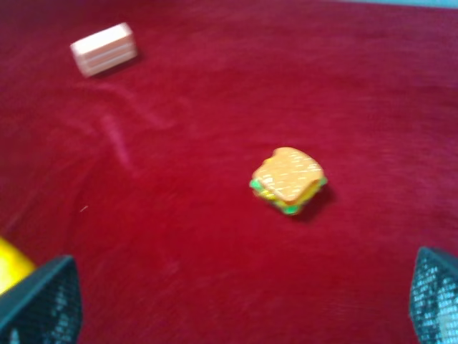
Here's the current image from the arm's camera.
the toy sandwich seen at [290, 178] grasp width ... 5cm
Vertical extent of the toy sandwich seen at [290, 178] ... 3cm
